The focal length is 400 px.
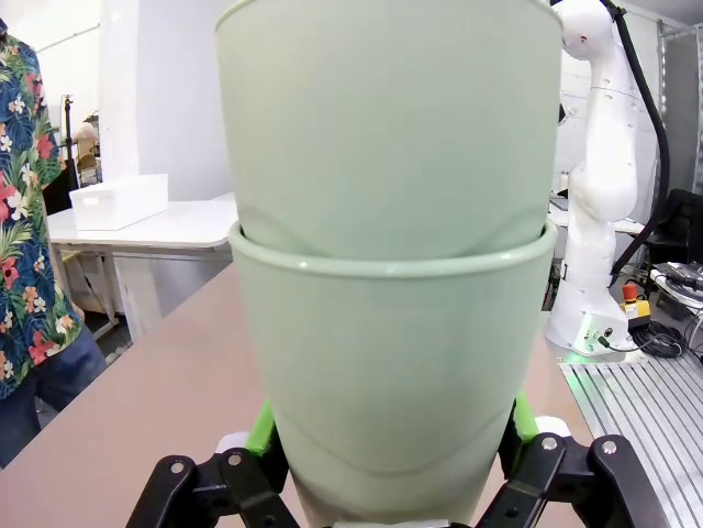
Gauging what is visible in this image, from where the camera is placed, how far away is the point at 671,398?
571 mm

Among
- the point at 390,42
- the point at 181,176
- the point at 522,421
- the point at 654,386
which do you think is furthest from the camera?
the point at 181,176

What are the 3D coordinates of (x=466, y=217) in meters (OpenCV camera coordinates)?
(0.019, -0.009, 0.066)

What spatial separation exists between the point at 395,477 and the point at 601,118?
74.4cm

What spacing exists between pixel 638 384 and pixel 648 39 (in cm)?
361.8

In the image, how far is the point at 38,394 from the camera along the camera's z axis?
58.3 cm

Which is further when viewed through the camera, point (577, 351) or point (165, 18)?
point (165, 18)

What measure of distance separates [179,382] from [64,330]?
330 mm

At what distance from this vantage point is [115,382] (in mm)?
437

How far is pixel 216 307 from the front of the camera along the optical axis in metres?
0.65

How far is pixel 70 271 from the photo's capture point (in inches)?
90.22

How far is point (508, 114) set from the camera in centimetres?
6.1

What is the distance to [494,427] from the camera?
3.66 inches

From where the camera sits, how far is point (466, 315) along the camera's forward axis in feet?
0.23

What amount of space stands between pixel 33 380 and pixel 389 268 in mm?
789

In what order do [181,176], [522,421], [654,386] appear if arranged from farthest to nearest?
[181,176] > [654,386] > [522,421]

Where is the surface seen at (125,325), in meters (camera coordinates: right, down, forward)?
(-1.566, 0.376, 2.432)

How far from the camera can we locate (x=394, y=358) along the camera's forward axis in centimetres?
7.4

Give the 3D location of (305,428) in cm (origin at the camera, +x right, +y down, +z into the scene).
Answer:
(-1.1, 3.8, 9.0)

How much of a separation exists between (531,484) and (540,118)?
8.0cm

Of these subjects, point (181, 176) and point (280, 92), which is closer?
point (280, 92)

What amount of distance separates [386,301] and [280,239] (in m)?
0.02

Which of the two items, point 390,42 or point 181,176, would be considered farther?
point 181,176
